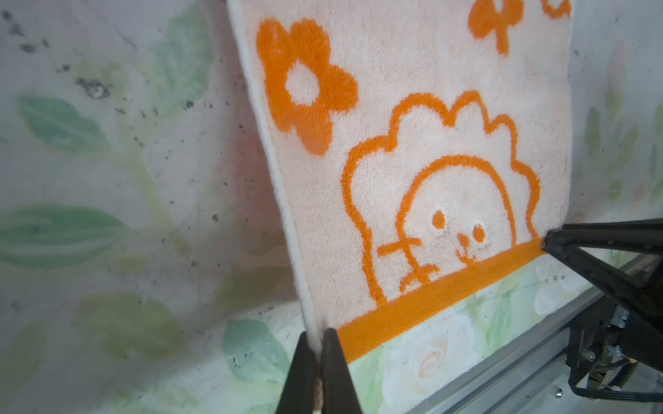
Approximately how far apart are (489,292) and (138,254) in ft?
0.741

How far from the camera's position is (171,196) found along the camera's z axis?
0.302 feet

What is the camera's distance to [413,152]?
136 mm

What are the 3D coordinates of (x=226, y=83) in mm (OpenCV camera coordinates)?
(-40, -44, 94)

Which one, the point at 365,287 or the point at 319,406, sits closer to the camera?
the point at 319,406

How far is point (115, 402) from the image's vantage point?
95 millimetres

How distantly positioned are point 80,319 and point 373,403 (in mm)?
156

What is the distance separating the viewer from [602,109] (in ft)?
0.806

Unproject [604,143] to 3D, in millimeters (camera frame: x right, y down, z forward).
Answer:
(259, -57, 259)

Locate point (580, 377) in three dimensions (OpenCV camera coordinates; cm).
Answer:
(26.3, 16.8, 29.3)

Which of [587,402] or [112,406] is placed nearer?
[112,406]

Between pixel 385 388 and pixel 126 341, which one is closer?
pixel 126 341

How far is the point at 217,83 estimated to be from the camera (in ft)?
0.304

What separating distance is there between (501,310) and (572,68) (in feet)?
0.609

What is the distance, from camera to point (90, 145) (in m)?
0.079

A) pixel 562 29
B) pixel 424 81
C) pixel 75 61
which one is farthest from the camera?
pixel 562 29

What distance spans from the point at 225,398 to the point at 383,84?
15.2cm

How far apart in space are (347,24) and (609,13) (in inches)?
10.34

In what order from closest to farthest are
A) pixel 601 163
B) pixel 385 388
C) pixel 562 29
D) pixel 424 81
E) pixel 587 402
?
pixel 424 81 < pixel 385 388 < pixel 562 29 < pixel 601 163 < pixel 587 402

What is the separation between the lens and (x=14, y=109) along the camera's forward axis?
0.227 feet

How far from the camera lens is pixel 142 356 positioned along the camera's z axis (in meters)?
0.097

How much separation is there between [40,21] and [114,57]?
0.059ft

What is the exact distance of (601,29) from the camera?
221 millimetres
